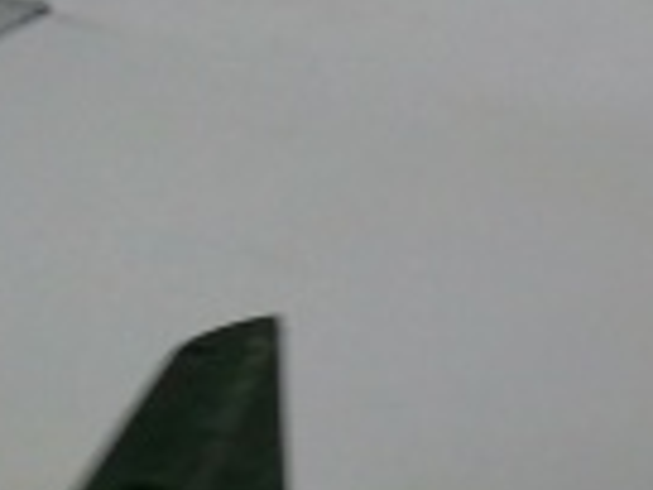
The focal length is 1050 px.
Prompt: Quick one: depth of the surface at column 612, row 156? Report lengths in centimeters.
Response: 30.7

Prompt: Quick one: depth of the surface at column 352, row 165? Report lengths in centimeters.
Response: 32.0

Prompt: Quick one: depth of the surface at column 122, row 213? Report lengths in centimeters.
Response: 31.3

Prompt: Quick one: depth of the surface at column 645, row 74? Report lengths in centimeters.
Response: 34.8

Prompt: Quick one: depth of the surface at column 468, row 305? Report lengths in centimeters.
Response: 25.8

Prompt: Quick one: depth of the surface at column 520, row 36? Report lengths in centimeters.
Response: 38.2

